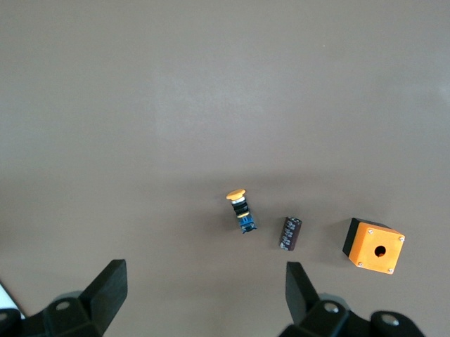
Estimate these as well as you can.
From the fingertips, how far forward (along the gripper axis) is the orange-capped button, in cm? 35.1 cm.
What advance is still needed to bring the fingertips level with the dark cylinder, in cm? 35.0 cm.
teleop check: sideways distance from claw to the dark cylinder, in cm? 14.0 cm right.
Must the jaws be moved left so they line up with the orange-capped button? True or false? False.
